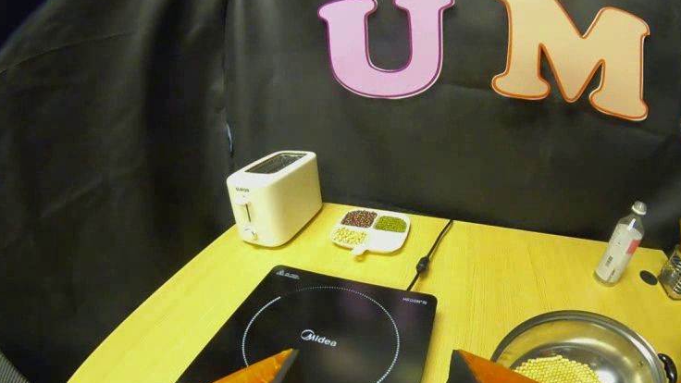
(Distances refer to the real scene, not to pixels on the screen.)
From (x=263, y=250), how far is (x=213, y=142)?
0.43 metres

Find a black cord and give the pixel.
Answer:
(423, 265)

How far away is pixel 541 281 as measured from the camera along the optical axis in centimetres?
41.9

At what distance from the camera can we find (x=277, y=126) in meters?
0.73

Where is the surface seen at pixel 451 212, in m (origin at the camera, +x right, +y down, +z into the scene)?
(0.247, 0.049, 0.624)

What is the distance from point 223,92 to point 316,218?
1.653ft

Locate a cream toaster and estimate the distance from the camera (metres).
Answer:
(274,194), 0.530 metres

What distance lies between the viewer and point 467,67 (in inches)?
19.01

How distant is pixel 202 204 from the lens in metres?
0.82

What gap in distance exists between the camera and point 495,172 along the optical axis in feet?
1.79

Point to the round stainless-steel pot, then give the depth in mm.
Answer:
(588, 361), 217 mm

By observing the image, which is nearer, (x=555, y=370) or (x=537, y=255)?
(x=555, y=370)

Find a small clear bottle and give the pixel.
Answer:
(620, 242)

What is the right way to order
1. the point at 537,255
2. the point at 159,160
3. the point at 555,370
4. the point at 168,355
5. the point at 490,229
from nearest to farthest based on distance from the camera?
1. the point at 555,370
2. the point at 168,355
3. the point at 537,255
4. the point at 490,229
5. the point at 159,160

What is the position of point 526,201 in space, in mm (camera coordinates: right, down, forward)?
(393, 12, 540)

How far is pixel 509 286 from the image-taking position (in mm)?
423

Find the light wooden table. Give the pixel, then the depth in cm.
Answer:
(506, 290), 41.5 cm

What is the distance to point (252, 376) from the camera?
10.3 centimetres

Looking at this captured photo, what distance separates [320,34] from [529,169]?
56.0cm

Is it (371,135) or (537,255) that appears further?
(371,135)

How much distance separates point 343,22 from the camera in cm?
55.2

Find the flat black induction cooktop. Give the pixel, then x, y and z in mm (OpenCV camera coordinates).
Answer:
[329, 346], at (-18, 204, 303)

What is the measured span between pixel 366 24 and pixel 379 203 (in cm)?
46.7
